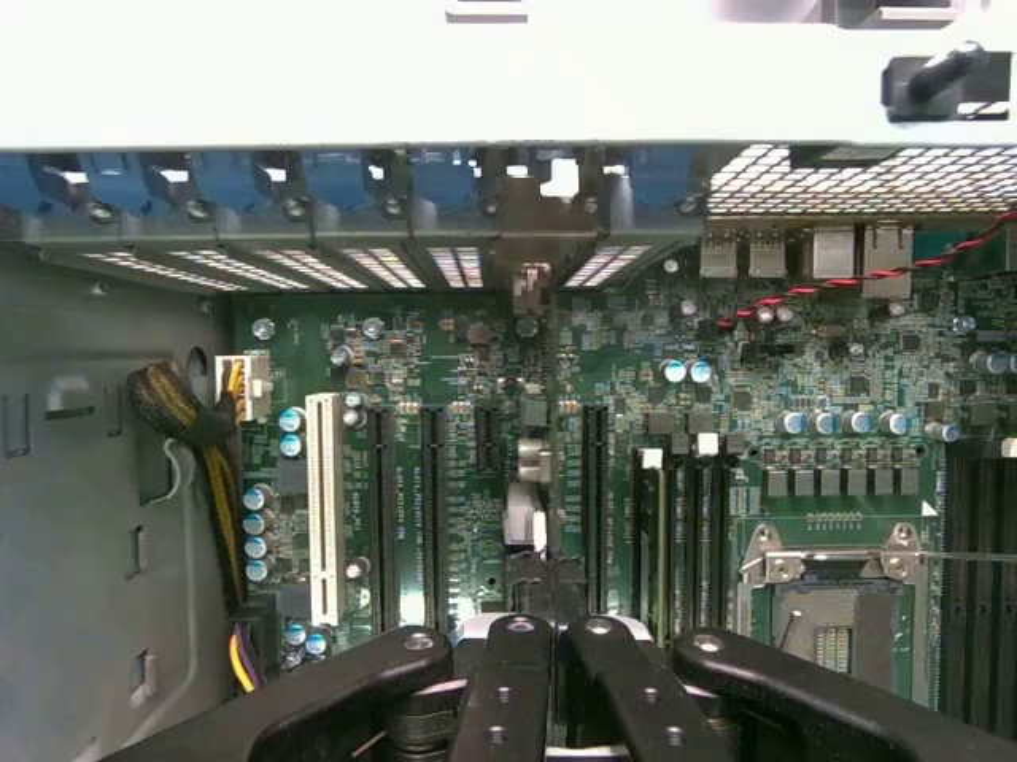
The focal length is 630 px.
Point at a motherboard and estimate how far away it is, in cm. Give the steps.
Position in the image: (742, 475)
Edge pixels: (244, 448), (950, 485)
Span in pixels = sqrt((950 - 244)^2 + (485 - 448)^2) = 707 px
Actual span: about 27.7 cm
Depth = focal length * actual span / span in pixels = 630 * 27.7 / 707 = 24.7 cm
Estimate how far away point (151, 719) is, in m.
0.189
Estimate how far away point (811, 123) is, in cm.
9.0
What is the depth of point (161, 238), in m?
0.130
